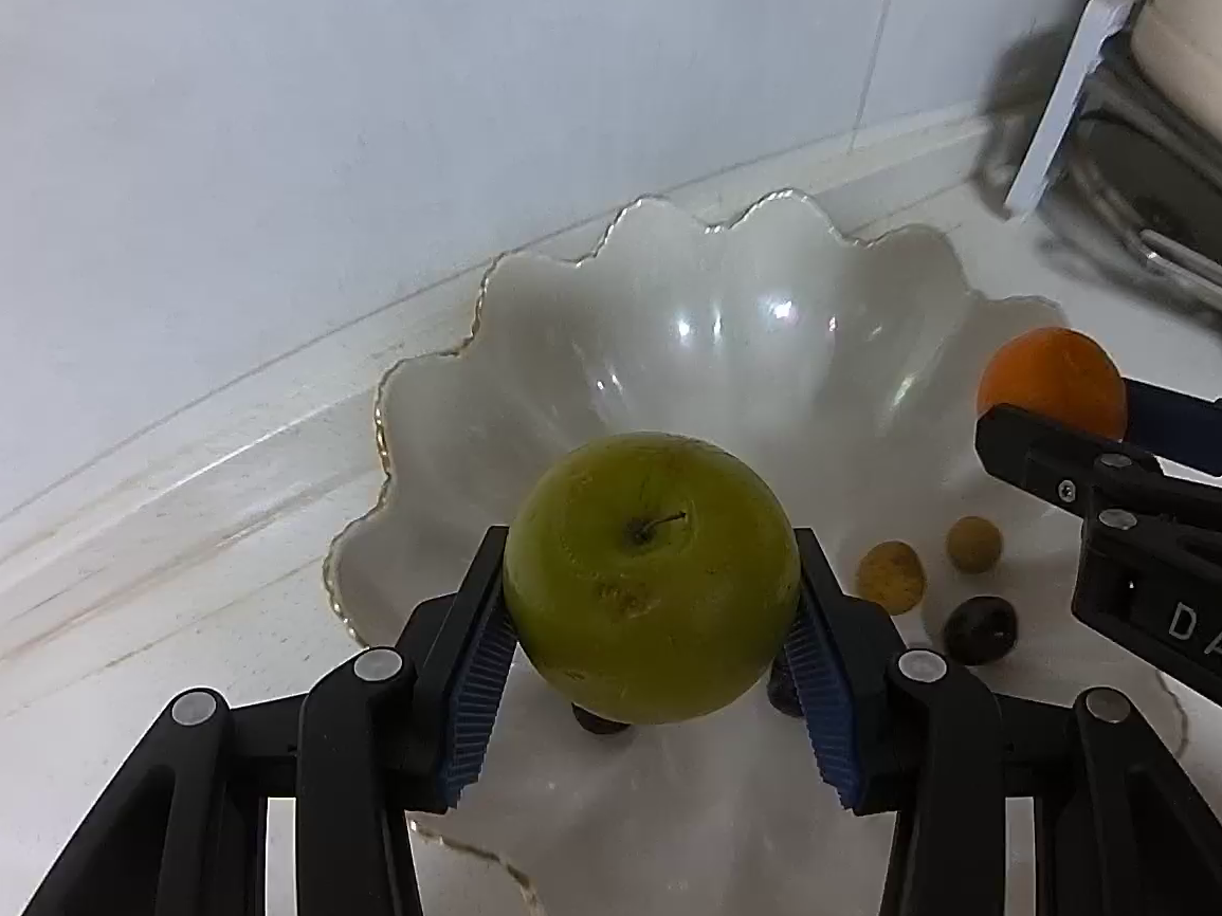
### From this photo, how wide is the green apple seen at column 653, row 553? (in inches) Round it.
2 in

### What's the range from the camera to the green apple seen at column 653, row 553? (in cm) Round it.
9 cm

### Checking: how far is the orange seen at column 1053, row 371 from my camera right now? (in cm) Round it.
14 cm

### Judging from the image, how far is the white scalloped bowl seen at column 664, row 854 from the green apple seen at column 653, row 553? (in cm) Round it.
15 cm

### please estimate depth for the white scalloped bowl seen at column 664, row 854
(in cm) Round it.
17 cm

